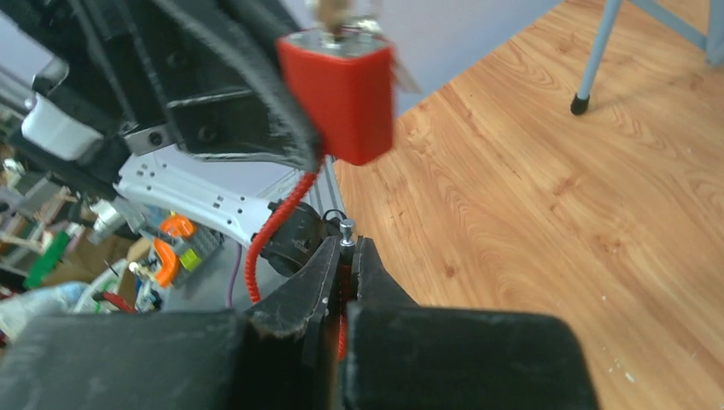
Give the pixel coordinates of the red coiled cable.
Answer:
[271, 224]

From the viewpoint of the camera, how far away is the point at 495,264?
428 mm

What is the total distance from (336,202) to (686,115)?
485 mm

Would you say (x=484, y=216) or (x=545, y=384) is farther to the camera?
(x=484, y=216)

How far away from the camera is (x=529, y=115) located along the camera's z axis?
52.1 centimetres

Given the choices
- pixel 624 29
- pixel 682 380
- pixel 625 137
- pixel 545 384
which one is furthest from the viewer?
pixel 624 29

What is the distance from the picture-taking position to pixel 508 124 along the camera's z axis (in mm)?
533

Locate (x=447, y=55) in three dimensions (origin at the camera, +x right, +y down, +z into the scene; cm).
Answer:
(16.7, -27.4, 68.1)

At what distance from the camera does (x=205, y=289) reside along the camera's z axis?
734 millimetres

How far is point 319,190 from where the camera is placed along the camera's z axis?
70.7cm

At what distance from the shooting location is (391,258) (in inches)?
20.37

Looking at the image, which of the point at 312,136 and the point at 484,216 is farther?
the point at 484,216

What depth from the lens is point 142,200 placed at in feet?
1.498

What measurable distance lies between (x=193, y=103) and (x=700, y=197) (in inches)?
17.52

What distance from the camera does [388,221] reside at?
560mm

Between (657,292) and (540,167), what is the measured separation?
19.0 centimetres

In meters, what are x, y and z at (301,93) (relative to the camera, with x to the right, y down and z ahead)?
(-0.016, -0.031, 0.103)

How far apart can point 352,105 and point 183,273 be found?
2.645 feet
